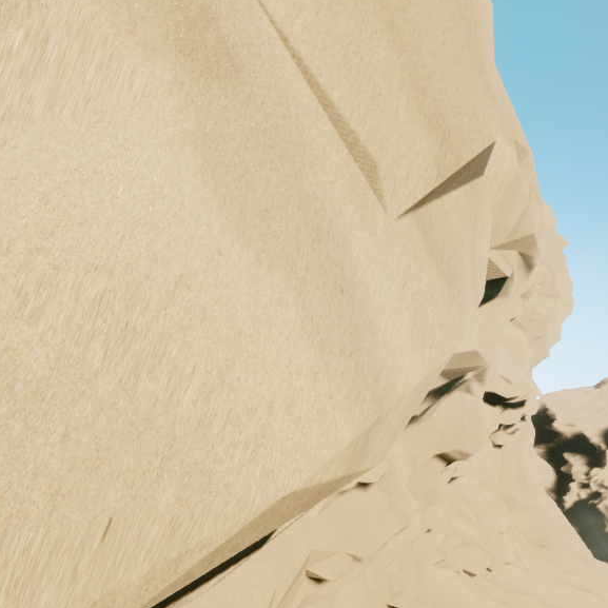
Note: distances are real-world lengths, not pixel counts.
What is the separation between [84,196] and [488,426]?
53.1 ft

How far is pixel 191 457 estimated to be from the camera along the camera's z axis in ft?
3.66

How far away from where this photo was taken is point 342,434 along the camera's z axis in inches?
58.3

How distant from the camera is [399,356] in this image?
1767 mm

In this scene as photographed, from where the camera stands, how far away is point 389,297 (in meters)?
1.77

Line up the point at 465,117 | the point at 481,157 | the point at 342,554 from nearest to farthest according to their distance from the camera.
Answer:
the point at 465,117 → the point at 481,157 → the point at 342,554

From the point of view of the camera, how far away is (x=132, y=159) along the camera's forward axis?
1097mm

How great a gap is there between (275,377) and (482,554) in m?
15.5

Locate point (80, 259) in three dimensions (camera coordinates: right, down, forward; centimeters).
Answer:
(-67, -13, 98)

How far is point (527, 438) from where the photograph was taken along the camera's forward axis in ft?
61.5

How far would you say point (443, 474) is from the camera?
11290 mm

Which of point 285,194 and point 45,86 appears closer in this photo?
point 45,86

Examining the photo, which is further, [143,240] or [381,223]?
[381,223]

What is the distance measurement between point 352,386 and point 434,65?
2061 mm

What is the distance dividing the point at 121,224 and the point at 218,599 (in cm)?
395

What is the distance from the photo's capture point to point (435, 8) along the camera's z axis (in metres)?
2.26

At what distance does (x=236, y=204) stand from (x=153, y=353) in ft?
2.06

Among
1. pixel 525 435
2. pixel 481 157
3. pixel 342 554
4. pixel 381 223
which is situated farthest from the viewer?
pixel 525 435

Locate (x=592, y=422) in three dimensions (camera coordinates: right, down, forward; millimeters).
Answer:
(63799, 26178, 76713)

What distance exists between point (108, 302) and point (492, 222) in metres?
4.48

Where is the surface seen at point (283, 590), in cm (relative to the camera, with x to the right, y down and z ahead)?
(-27, 378, 441)

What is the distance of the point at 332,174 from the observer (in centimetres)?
165
